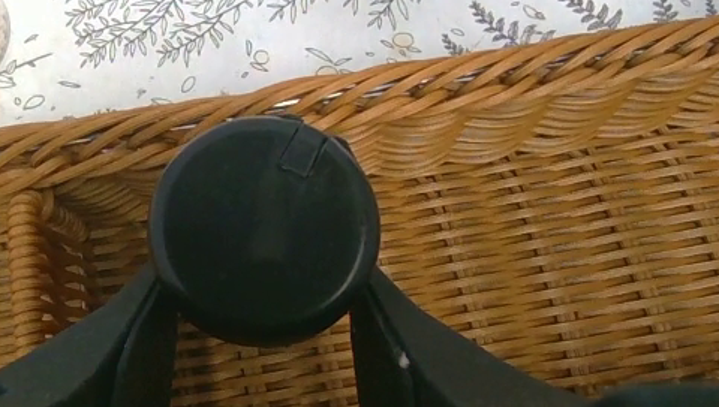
1. Kindly provide the distance between point column 122, row 3 and point column 176, row 168. In cm, please. Digits only.
16.9
2. Kindly provide the distance between point column 372, row 368 and point column 346, row 225. In cm, please. Digits only.
2.7
3. Kindly provide the distance between point column 343, row 279 and point column 637, row 189. In cm, please. Digits only.
16.5
